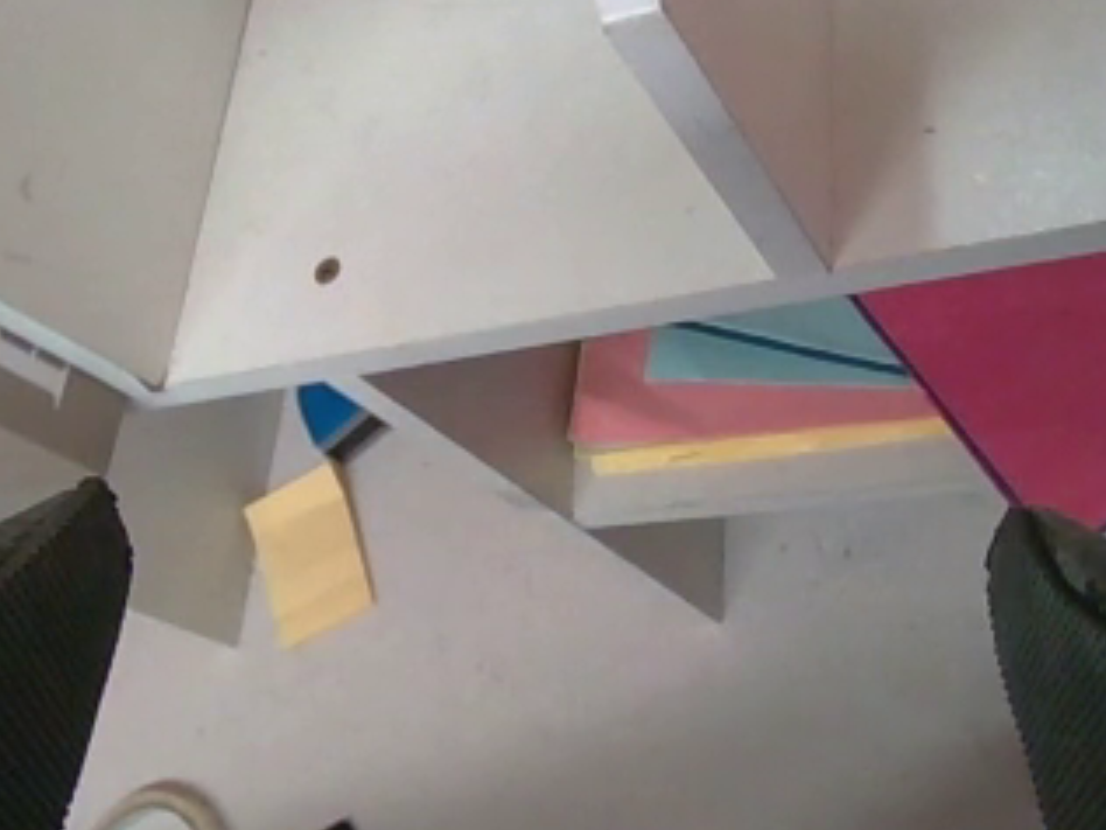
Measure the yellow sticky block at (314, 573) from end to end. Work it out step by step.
Physical size ≈ 7.2 cm
Edges: (289, 485), (330, 627)
Size in the image = √((330 − 289)² + (627 − 485)²) = 148 px
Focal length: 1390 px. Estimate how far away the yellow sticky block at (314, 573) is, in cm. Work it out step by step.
Depth = focal length × physical size ÷ size in the image = 1390 × 7.2 ÷ 148 = 67.6 cm
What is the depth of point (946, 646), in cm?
49.0
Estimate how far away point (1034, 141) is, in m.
0.272
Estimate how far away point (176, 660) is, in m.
0.664
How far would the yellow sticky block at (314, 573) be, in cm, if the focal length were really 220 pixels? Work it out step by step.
Depth = focal length × physical size ÷ size in the image = 220 × 7.2 ÷ 148 = 10.7 cm
